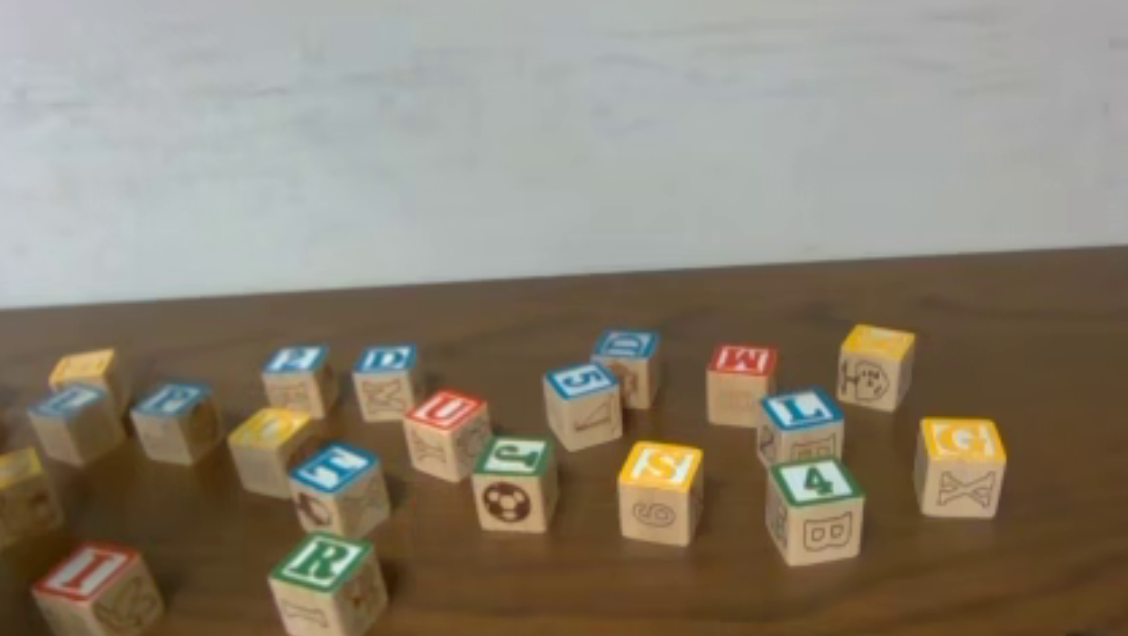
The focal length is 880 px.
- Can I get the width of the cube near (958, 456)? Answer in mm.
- 34 mm
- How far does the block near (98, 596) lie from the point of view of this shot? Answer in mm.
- 327 mm
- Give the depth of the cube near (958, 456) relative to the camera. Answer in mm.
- 355 mm
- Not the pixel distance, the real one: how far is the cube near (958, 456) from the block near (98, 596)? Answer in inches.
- 13 in
